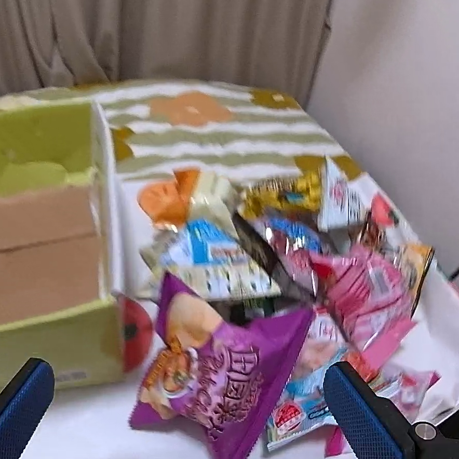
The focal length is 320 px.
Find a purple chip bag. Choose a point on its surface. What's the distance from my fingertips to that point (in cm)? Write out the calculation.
Where the fingertips would meet: at (190, 358), depth ≈ 13.1 cm
Purple chip bag: at (217, 374), depth ≈ 17.9 cm
Forward = object depth − fingertip depth = 17.9 − 13.1 = 4.8 cm
Right of the fingertips ≈ 1.6 cm
Down from the fingertips ≈ 2.3 cm
Distance = √(forward² + right² + down²) = √(4.8² + 1.6² + 2.3²) = 5.6 cm
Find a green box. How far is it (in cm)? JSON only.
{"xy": [82, 343], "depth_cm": 18.7}
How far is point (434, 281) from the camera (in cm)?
30.7
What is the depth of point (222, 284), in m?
0.246
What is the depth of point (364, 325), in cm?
21.9
